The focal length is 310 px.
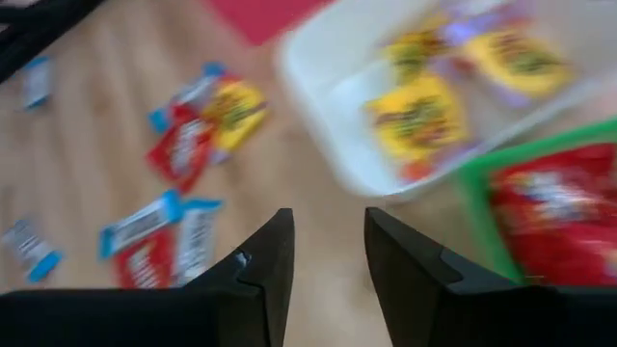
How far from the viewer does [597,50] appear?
19.8 cm

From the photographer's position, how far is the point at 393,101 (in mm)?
250

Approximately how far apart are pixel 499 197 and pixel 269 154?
19.1 cm

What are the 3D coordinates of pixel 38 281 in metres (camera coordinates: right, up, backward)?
(-0.302, -0.124, -0.348)

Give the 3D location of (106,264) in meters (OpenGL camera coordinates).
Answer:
(-0.209, -0.097, -0.325)

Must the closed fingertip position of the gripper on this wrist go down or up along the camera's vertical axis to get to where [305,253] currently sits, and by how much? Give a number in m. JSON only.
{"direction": "down", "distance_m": 0.049}

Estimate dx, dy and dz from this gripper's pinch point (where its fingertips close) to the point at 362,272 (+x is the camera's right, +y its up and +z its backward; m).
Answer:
(0.033, -0.060, -0.134)

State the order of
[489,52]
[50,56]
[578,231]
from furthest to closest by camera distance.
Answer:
[50,56]
[489,52]
[578,231]

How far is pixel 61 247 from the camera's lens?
0.352 meters

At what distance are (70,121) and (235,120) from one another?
264mm

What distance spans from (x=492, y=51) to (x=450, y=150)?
0.078 meters

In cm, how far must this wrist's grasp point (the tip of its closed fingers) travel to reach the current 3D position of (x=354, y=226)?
15.1

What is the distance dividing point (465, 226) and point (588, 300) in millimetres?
214

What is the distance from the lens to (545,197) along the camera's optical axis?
0.609 ft

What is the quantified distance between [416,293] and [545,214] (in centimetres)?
16.3

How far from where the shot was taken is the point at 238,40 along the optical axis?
352 millimetres

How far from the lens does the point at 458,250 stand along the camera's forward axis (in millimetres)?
226

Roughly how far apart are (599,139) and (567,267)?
74 millimetres

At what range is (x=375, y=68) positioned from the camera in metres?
0.278

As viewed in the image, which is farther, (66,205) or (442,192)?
(66,205)

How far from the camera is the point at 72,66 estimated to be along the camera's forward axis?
44.2 centimetres

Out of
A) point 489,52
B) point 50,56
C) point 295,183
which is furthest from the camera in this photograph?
point 50,56

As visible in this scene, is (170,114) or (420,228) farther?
(170,114)

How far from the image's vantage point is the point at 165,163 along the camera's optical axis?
326 millimetres

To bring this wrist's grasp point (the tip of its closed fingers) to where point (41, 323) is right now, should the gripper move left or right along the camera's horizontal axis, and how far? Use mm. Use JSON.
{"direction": "left", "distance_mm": 39}

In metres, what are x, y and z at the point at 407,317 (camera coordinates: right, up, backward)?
(0.024, -0.035, -0.074)

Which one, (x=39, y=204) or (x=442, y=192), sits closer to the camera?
(x=442, y=192)
